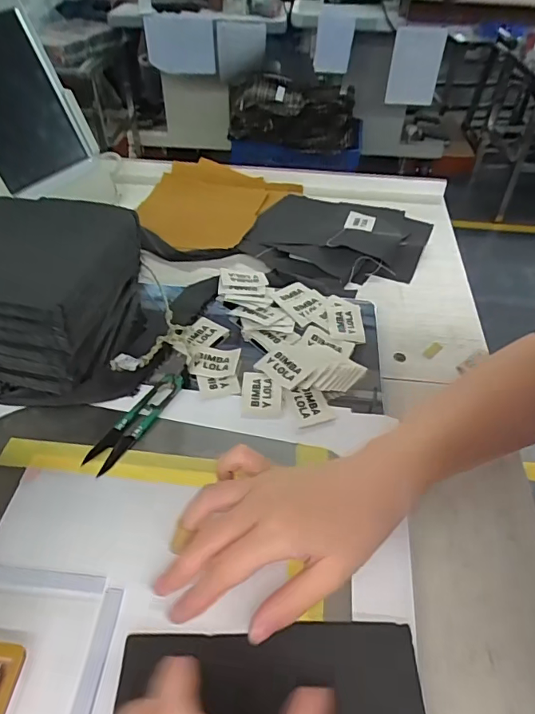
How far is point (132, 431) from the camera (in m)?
0.386
